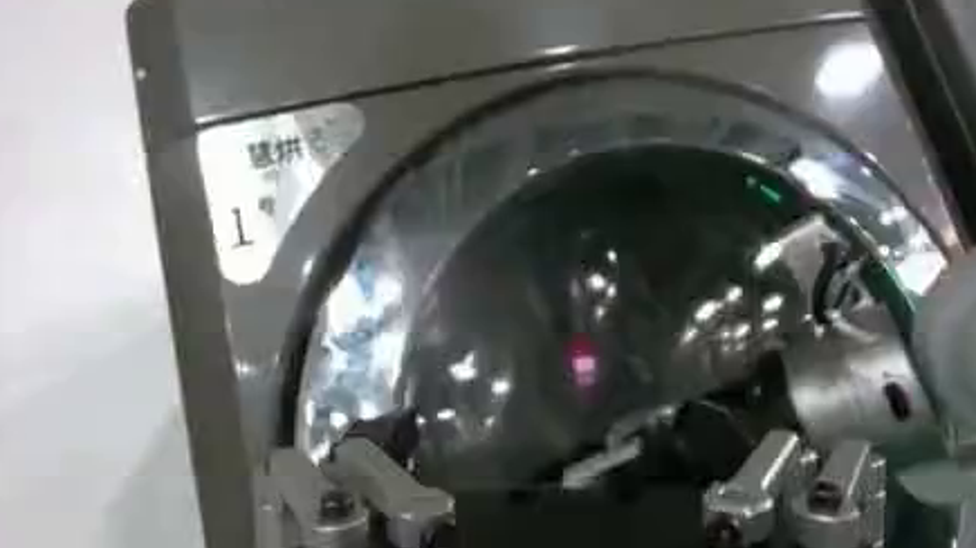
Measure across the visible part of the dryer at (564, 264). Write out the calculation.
Real size ~ 58.0 cm
Edges: (174, 327), (947, 204)
Apparent size = sqrt((947 - 174)**2 + (327 - 204)**2) = 783 px
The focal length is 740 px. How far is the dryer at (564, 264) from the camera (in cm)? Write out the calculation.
Depth = focal length * real size / apparent size = 740 * 58.0 / 783 = 54.8 cm
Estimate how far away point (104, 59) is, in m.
1.145
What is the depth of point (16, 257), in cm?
104.0
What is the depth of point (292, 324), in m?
0.483
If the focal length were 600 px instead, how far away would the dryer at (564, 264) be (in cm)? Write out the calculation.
Depth = focal length * real size / apparent size = 600 * 58.0 / 783 = 44.4 cm
